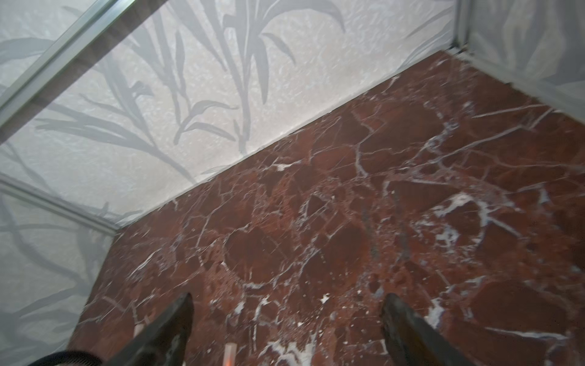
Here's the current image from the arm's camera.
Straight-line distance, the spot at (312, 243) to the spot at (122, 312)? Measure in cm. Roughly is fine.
Best guess: 50 centimetres.

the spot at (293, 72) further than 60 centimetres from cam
nope

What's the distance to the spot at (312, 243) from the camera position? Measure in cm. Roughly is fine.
Approximately 36 centimetres.

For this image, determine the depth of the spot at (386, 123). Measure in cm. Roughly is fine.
Maybe 43 centimetres.

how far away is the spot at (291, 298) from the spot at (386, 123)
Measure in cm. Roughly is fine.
I'd say 37 centimetres.

